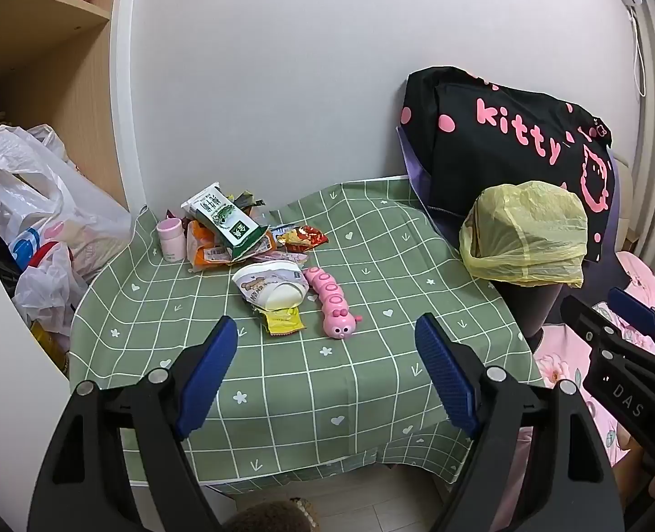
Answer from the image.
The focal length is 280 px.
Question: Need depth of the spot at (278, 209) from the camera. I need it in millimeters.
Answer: 572 mm

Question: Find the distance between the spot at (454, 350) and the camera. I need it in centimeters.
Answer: 8.5 cm

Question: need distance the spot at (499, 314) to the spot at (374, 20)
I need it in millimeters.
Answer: 579 mm

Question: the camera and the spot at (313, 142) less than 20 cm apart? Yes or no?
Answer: no

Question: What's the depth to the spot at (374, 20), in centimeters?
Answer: 38.4 cm

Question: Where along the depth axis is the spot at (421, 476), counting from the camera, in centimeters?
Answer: 70.8 cm

